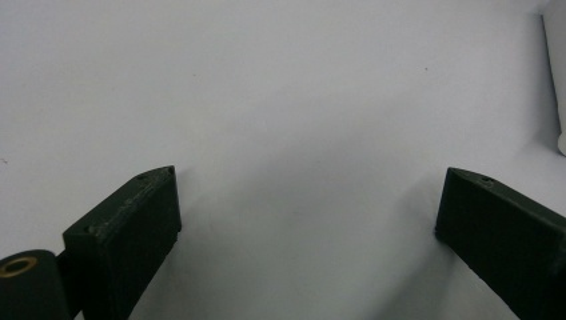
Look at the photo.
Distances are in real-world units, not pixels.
Operator: What's the as-the-crow-flies distance from the spot at <366, 295> to the spot at <62, 231>?
Robot: 10.3 cm
Operator: Distance of the spot at <22, 268> from the lens?
Robot: 5.0 cm
Operator: Which sits further from the lens, the spot at <483, 78> or the spot at <366, 295>?
Robot: The spot at <483, 78>
Operator: closest to cam between the spot at <62, 231> and the spot at <192, 48>?
Robot: The spot at <62, 231>
Operator: Checking: how far is the spot at <550, 111> from my camera right now?
Robot: 12.1 cm
Operator: How far into the scene is the spot at <170, 256>, counting from the camera?
Robot: 9.5 cm
